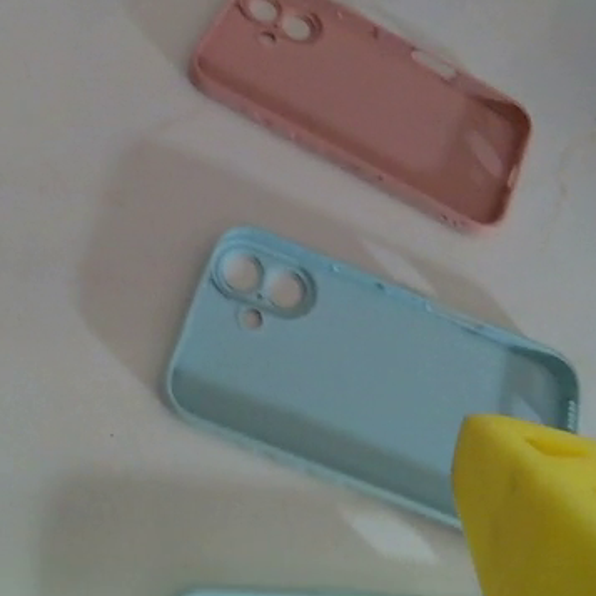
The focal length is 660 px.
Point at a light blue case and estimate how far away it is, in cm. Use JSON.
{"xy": [354, 383], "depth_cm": 24.0}
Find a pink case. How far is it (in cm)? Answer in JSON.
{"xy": [294, 60], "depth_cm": 29.8}
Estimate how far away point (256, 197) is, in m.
0.266
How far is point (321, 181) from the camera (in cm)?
27.5
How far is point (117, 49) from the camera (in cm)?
28.6
